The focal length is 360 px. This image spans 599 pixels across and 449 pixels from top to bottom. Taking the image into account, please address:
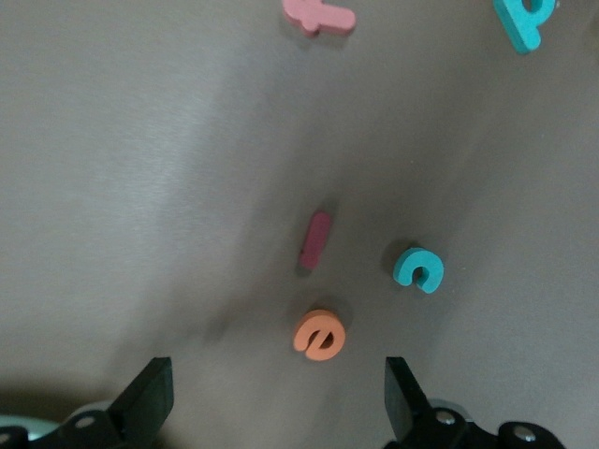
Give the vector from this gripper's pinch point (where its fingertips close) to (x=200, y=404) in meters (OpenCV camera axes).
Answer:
(-0.043, 0.030, 0.024)

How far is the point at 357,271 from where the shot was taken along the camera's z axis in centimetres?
18.8

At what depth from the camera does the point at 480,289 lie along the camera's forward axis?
0.650 ft

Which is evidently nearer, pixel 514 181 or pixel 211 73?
pixel 211 73

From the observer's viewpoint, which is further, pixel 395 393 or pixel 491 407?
pixel 491 407

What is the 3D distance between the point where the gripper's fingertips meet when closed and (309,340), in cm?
2.9

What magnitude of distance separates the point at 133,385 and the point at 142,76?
0.128 meters

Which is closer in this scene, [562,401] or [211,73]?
[211,73]

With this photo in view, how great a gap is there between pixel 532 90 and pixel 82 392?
0.272m

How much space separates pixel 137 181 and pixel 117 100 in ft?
0.120

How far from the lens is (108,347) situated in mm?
177

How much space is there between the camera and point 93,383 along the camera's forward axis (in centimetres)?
17.8

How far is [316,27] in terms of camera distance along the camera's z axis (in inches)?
6.27

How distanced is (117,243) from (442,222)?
161 mm

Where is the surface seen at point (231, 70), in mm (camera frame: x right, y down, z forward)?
(-32, -72, 164)

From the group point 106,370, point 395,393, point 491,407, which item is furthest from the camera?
point 491,407

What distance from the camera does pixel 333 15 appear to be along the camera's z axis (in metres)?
0.159

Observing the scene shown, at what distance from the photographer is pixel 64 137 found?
0.524ft

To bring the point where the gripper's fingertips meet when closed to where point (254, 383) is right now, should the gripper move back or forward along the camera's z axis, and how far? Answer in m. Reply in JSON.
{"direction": "forward", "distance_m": 0.026}

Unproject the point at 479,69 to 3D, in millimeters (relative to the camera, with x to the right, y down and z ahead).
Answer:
(88, -79, 178)

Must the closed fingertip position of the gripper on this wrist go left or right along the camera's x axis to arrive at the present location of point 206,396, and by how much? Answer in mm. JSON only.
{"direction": "left", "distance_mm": 40}

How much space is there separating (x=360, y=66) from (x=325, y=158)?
1.81 inches

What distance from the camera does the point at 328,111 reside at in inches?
6.78

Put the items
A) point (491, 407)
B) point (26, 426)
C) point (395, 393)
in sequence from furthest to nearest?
1. point (491, 407)
2. point (26, 426)
3. point (395, 393)

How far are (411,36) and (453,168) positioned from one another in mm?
68

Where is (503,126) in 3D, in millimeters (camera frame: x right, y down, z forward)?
(103, -52, 184)

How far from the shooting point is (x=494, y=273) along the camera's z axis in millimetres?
198
